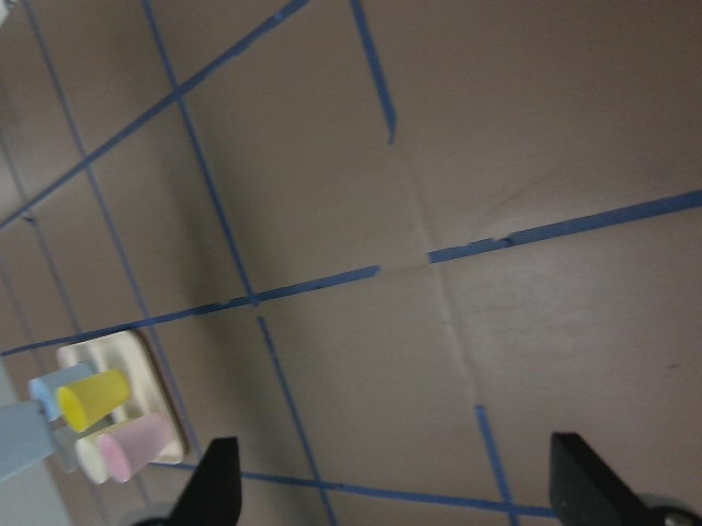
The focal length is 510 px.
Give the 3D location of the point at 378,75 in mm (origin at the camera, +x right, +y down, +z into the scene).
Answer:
(20, -148, 401)

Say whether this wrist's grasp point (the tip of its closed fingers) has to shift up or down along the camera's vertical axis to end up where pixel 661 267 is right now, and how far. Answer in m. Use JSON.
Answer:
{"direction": "up", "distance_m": 0.054}

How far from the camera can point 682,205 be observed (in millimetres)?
310

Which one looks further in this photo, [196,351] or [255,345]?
[196,351]

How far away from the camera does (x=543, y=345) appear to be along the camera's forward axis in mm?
391

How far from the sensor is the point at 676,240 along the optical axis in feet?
1.043

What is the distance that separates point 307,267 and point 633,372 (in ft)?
0.973

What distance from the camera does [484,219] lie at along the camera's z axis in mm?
387

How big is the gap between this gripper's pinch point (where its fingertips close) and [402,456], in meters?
0.384

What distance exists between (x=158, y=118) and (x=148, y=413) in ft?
1.514

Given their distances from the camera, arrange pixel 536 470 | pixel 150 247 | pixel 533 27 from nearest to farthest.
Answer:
1. pixel 533 27
2. pixel 536 470
3. pixel 150 247

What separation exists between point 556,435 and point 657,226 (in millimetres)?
236

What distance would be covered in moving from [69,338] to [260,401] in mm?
485

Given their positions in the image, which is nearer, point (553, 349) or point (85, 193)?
point (553, 349)

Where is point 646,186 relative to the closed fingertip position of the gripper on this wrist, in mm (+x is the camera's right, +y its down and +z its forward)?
(171, -105, 158)

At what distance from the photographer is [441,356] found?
0.450m

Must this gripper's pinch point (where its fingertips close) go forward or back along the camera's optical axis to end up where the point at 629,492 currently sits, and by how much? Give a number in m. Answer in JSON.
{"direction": "back", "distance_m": 0.048}

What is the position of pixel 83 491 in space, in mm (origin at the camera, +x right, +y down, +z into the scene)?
(-591, 502, 1114)

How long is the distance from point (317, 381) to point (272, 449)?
0.153 m

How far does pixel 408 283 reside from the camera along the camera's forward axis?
44.7cm

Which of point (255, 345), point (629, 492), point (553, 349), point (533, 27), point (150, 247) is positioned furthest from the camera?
point (150, 247)

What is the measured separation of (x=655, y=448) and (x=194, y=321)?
0.520 meters

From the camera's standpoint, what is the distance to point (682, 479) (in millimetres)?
361

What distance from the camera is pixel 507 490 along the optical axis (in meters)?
0.454

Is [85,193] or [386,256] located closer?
[386,256]

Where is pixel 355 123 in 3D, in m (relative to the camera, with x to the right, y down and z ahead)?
(0.002, -0.117, 0.427)

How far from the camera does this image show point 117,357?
2.672 feet
